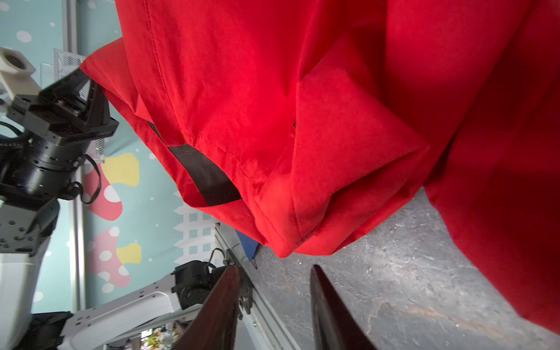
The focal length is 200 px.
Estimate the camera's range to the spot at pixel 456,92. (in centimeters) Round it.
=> Roughly 8 centimeters.
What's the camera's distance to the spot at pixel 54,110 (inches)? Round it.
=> Somewhere near 10 inches.
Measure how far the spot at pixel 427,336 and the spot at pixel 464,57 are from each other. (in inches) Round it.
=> The distance is about 7 inches.
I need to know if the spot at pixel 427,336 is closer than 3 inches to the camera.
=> No.
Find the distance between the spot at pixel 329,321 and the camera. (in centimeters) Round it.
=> Somewhere near 6 centimeters.
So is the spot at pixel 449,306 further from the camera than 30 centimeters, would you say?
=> No.
